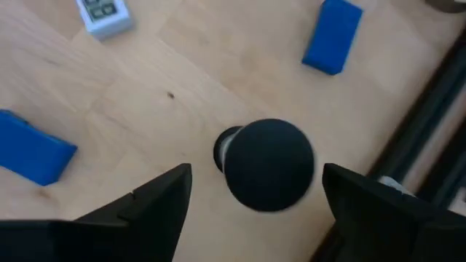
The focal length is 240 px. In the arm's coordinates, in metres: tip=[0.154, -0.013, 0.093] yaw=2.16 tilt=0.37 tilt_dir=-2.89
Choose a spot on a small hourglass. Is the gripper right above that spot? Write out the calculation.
Small hourglass: pixel (269, 164)
Spot straight below the gripper: (257, 171)
Gap right in the image ≈ 0.003 m
Gap up in the image ≈ 0.006 m
Image right, in the arm's axes = (cos(yaw), sin(yaw)) = (cos(2.16), sin(2.16)) = (-0.556, 0.831)
Image up, in the arm's axes = (-sin(yaw), cos(yaw)) = (-0.831, -0.556)
Move = gap right · image right + gap up · image up = 0.003 · (-0.556, 0.831) + 0.006 · (-0.831, -0.556) = (-0.007, -0.001) m
Target = tip + move = (0.154, -0.013) + (-0.007, -0.001) = (0.147, -0.014) m
Distance to move = √((-0.007)² + (-0.001)²) = 0.007 m
Lined up (within 0.02 m)? 0.007 < 0.02, so yes
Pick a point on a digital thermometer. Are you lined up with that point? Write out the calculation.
Digital thermometer: pixel (104, 14)
Spot straight below the gripper: (257, 171)
Gap right in the image ≈ -0.106 m
Gap up in the image ≈ 0.112 m
Image right, in the arm's axes = (cos(yaw), sin(yaw)) = (cos(2.16), sin(2.16)) = (-0.556, 0.831)
Image up, in the arm's axes = (-sin(yaw), cos(yaw)) = (-0.831, -0.556)
Move = gap right · image right + gap up · image up = -0.106 · (-0.556, 0.831) + 0.112 · (-0.831, -0.556) = (-0.034, -0.150) m
Target = tip + move = (0.154, -0.013) + (-0.034, -0.150) = (0.120, -0.163) m
Distance to move = √((-0.034)² + (-0.150)²) = 0.154 m
Lined up (within 0.02 m)? 0.154 ≥ 0.02, so no
